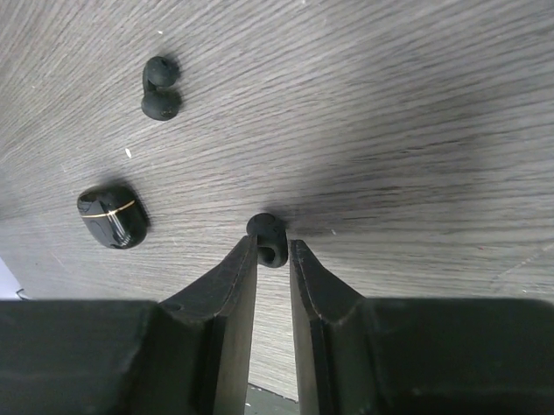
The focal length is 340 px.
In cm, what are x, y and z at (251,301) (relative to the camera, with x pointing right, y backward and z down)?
(-0.9, -12.2, 3.4)

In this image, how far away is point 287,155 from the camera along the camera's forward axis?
137mm

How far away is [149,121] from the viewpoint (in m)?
0.18

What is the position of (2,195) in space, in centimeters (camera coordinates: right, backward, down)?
(-32.5, -40.2, -1.4)

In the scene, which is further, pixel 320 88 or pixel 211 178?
pixel 211 178

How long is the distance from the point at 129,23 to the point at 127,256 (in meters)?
0.18

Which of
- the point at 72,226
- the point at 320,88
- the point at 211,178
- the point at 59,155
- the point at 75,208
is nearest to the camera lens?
the point at 320,88

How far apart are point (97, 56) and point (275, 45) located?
0.366ft

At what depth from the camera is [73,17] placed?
172 mm

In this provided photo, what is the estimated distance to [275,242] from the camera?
14.8 cm

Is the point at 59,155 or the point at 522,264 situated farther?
the point at 59,155

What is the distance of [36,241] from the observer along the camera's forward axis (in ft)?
1.36

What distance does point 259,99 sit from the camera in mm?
132

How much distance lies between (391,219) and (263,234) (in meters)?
0.05

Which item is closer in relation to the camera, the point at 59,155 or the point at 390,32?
the point at 390,32

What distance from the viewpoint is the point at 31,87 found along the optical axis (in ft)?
0.76

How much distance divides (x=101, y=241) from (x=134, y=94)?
11.2 centimetres

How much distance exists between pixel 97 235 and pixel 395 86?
0.692 feet

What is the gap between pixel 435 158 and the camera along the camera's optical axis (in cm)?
10.5

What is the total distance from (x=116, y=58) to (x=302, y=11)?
0.11 metres

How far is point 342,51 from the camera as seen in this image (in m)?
0.11

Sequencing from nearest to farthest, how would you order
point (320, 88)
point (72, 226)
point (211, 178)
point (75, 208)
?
point (320, 88)
point (211, 178)
point (75, 208)
point (72, 226)

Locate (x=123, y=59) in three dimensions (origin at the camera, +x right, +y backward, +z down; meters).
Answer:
(-0.075, -0.166, -0.072)
